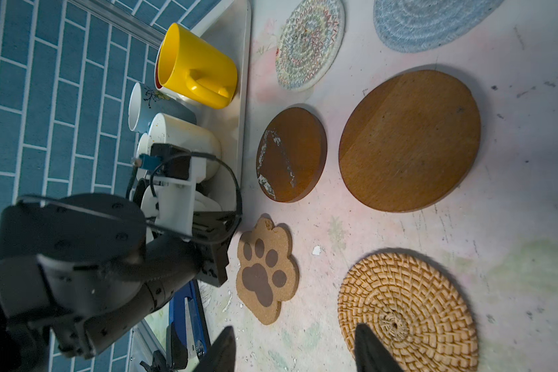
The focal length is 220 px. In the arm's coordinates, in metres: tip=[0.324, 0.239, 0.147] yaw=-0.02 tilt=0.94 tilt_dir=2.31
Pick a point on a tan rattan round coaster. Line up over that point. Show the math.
Tan rattan round coaster: at (396, 295)
Going straight down, the gripper lands at: (395, 291)
Gap right in the image ~ 0.000 m
Gap up in the image ~ -0.002 m
Image right, in the arm's axes = (cos(yaw), sin(yaw)) = (cos(-0.02), sin(-0.02)) = (1.000, -0.020)
Image up, in the arm's axes = (-sin(yaw), cos(yaw)) = (0.020, 1.000)
Move = gap right * image right + gap up * image up = 0.000 * (1.000, -0.020) + (-0.002) * (0.020, 1.000) = (0.000, -0.002) m
Goal = tip + move = (0.324, 0.239) + (0.000, -0.002) = (0.324, 0.237) m
Length of the move = sqrt(0.000**2 + (-0.002)**2) = 0.002 m
Lined up before the move (within 0.02 m)? 0.002 < 0.02, so yes
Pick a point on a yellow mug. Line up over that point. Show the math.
Yellow mug: at (197, 71)
Going straight down, the gripper lands at: (395, 291)
Gap right in the image ~ -0.223 m
Gap up in the image ~ 0.266 m
Image right, in the arm's axes = (cos(yaw), sin(yaw)) = (cos(-0.02), sin(-0.02)) = (1.000, -0.020)
Image up, in the arm's axes = (-sin(yaw), cos(yaw)) = (0.020, 1.000)
Move = gap right * image right + gap up * image up = -0.223 * (1.000, -0.020) + 0.266 * (0.020, 1.000) = (-0.218, 0.270) m
Goal = tip + move = (0.324, 0.239) + (-0.218, 0.270) = (0.106, 0.509) m
Length of the move = sqrt((-0.218)**2 + 0.270**2) = 0.347 m
Lined up before the move (within 0.02 m)? 0.347 >= 0.02, so no
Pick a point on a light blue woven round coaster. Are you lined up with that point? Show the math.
Light blue woven round coaster: at (416, 25)
Going straight down, the gripper lands at: (395, 291)
Gap right in the image ~ 0.035 m
Gap up in the image ~ 0.209 m
Image right, in the arm's axes = (cos(yaw), sin(yaw)) = (cos(-0.02), sin(-0.02)) = (1.000, -0.020)
Image up, in the arm's axes = (-sin(yaw), cos(yaw)) = (0.020, 1.000)
Move = gap right * image right + gap up * image up = 0.035 * (1.000, -0.020) + 0.209 * (0.020, 1.000) = (0.039, 0.208) m
Goal = tip + move = (0.324, 0.239) + (0.039, 0.208) = (0.363, 0.447) m
Length of the move = sqrt(0.039**2 + 0.208**2) = 0.212 m
Lined up (within 0.02 m)? 0.212 >= 0.02, so no
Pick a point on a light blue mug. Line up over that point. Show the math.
Light blue mug: at (150, 103)
Going straight down, the gripper lands at: (395, 291)
Gap right in the image ~ -0.314 m
Gap up in the image ~ 0.245 m
Image right, in the arm's axes = (cos(yaw), sin(yaw)) = (cos(-0.02), sin(-0.02)) = (1.000, -0.020)
Image up, in the arm's axes = (-sin(yaw), cos(yaw)) = (0.020, 1.000)
Move = gap right * image right + gap up * image up = -0.314 * (1.000, -0.020) + 0.245 * (0.020, 1.000) = (-0.309, 0.251) m
Goal = tip + move = (0.324, 0.239) + (-0.309, 0.251) = (0.015, 0.490) m
Length of the move = sqrt((-0.309)**2 + 0.251**2) = 0.398 m
Lined up before the move (within 0.02 m)? 0.398 >= 0.02, so no
